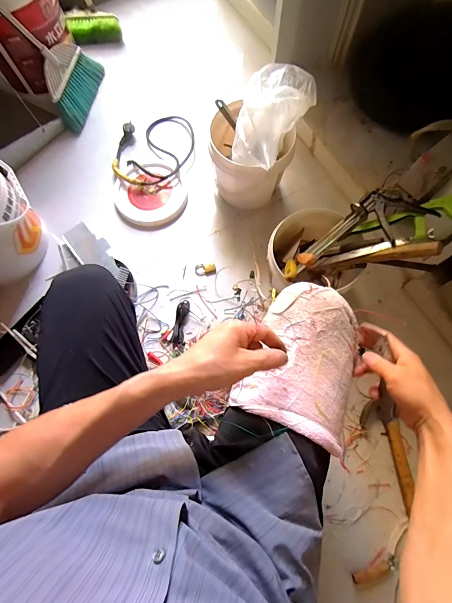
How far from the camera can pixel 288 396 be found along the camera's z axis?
428mm

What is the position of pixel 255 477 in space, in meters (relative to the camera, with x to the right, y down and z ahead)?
(0.037, 0.218, 0.396)

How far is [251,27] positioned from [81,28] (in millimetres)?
677

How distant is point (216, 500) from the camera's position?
1.234 ft

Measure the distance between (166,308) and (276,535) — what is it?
25.13 inches

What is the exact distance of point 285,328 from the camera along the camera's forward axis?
18.77 inches

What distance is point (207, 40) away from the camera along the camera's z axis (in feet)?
4.865

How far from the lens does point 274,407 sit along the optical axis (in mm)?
429

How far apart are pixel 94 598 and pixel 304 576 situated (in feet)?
0.844

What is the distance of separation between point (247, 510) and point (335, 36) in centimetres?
128.8

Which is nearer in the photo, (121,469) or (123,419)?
(123,419)

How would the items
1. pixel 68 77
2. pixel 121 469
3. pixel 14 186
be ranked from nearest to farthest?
pixel 121 469 → pixel 14 186 → pixel 68 77

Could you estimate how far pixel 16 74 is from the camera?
1.068 m

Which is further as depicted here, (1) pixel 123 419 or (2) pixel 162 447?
(2) pixel 162 447

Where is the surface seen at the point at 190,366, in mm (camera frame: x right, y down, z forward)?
(-39, 71, 345)

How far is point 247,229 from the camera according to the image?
3.251 feet

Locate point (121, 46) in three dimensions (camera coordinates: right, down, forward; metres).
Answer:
(-0.418, -1.021, 1.280)

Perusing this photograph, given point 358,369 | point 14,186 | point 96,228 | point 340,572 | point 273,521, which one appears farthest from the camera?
point 96,228

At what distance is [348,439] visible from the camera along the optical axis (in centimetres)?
79.0

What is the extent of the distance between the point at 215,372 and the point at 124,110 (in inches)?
47.58

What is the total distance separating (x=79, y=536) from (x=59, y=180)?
3.703 feet

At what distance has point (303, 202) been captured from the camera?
101.5 cm

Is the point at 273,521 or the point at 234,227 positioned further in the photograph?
the point at 234,227
